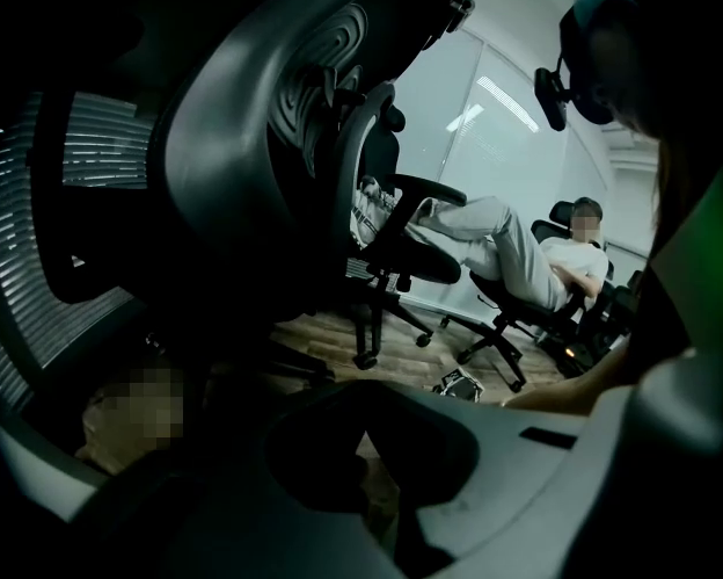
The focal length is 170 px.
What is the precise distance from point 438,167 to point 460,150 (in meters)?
0.225

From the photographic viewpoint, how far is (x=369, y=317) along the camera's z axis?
97.5cm

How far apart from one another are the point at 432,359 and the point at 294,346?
643 millimetres

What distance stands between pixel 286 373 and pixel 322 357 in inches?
5.80

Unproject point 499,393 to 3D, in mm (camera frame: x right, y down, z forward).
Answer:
(709, 531, 668)

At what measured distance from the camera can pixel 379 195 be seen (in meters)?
0.557

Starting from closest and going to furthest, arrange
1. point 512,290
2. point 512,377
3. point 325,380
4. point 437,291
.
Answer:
point 325,380, point 512,290, point 512,377, point 437,291

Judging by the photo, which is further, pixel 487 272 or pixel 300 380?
pixel 487 272

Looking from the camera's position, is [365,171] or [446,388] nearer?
[446,388]

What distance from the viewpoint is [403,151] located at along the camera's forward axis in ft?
3.045

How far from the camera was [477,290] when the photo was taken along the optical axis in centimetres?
134.6

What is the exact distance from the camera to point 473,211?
558 millimetres

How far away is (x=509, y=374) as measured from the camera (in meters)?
0.843

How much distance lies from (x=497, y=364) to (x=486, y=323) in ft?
2.246

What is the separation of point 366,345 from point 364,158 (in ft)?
2.472

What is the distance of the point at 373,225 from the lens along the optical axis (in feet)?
1.725

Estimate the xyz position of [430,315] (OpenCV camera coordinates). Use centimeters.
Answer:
(53.2, 19.6, 128.8)

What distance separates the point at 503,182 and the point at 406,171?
78.0 cm

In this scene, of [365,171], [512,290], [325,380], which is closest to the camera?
[325,380]

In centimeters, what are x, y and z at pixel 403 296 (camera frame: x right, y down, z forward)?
(32.8, 5.3, 133.4)

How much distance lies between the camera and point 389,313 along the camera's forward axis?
1.094m

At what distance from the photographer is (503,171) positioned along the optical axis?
94.7cm

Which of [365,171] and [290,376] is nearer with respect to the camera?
[290,376]
